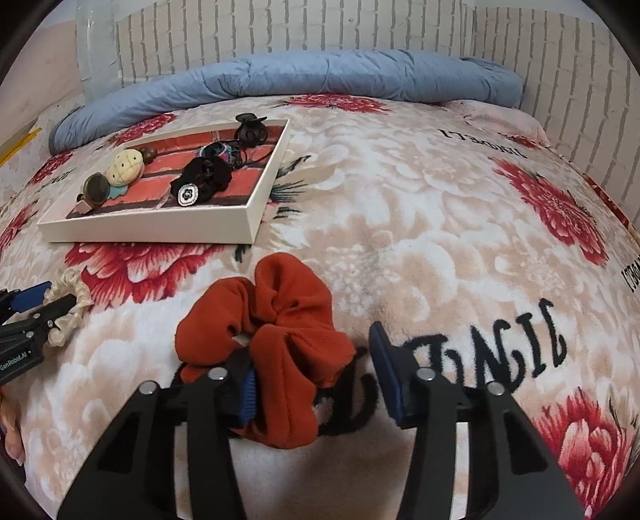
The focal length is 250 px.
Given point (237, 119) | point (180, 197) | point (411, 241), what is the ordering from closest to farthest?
point (411, 241)
point (180, 197)
point (237, 119)

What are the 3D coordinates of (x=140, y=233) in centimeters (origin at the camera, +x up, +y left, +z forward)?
(2.5, 15.3, 16.7)

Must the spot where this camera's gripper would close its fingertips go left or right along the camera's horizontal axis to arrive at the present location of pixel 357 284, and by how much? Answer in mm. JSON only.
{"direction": "right", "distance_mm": 23}

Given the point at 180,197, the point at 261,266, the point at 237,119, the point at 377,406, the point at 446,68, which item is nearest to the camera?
the point at 377,406

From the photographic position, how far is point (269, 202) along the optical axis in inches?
8.73

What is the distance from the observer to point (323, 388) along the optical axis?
4.40 inches

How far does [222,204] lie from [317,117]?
0.952 feet

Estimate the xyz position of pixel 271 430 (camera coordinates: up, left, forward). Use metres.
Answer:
(-0.063, 0.019, 0.076)

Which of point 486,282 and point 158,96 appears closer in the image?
point 486,282

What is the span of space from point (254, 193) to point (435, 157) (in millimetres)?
275

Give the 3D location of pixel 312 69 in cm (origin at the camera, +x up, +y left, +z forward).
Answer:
(58.5, 2.6, 57.6)

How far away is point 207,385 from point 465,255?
0.192 m

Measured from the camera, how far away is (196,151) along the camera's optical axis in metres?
0.313

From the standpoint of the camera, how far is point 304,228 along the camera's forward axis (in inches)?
7.76

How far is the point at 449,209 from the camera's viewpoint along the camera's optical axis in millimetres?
217

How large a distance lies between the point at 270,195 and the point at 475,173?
0.930ft

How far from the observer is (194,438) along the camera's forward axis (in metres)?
0.046

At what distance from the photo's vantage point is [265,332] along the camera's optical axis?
9.2 centimetres

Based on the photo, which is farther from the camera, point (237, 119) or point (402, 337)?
point (237, 119)

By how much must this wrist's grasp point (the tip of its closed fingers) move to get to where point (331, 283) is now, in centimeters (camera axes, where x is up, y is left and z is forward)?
(2.3, -0.6, 3.2)

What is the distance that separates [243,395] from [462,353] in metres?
0.119

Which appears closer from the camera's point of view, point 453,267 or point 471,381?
point 471,381

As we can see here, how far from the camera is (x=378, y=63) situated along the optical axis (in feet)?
1.906

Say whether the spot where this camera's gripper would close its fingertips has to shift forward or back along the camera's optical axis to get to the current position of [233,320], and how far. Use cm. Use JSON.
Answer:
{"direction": "back", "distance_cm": 2.0}

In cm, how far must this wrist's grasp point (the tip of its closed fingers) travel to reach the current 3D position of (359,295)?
3.6

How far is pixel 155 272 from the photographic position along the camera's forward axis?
0.525 ft

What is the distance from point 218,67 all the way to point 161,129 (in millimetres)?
334
